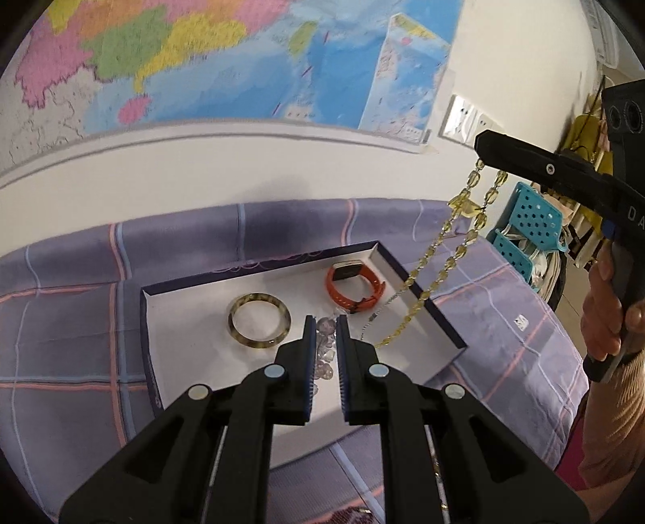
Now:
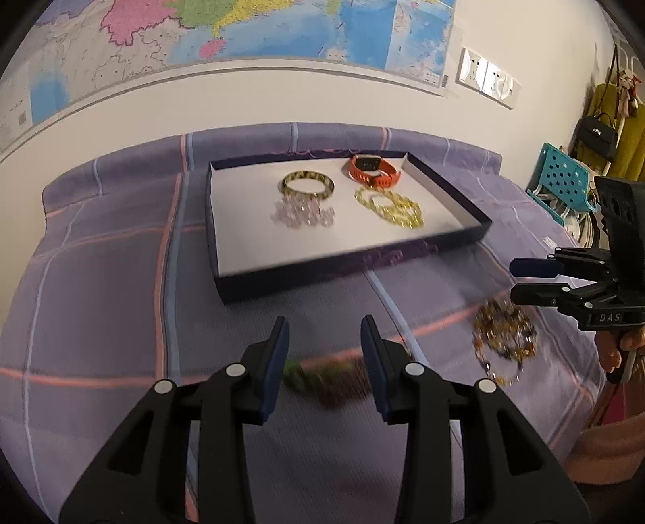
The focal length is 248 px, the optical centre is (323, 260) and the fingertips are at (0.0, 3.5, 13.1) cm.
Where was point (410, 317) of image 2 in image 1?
[371, 479]
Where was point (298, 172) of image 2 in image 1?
[247, 295]
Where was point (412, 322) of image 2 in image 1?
[373, 484]
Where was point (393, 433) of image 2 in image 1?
out of view
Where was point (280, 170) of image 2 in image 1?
[226, 289]
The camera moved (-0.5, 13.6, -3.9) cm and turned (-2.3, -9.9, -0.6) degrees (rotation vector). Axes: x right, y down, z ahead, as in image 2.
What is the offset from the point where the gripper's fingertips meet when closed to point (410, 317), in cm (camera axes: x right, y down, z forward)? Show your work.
Match in image 1: (371, 479)
Lens distortion: too large to triangulate
Estimated depth ≈ 18.2 cm
Right of the camera ≈ 6.8 cm
Down from the camera ≈ 4.4 cm
From the fingertips = (right, down, depth) - fingertips = (6.8, 4.4, 18.2) - (0.0, 3.5, 13.1) = (6.8, 0.9, 5.1) cm
Would closing now pinch that exact spot? no
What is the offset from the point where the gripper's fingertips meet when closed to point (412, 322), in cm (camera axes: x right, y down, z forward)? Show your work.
Match in image 1: (373, 484)
Lens distortion: too large to triangulate
Estimated depth ≈ 17.8 cm
Right of the camera ≈ 6.8 cm
Down from the camera ≈ 4.8 cm
From the fingertips = (right, down, depth) - fingertips = (6.8, 4.8, 17.8) - (0.0, 3.5, 13.1) = (6.8, 1.3, 4.7) cm
Would closing now pinch that exact spot? no
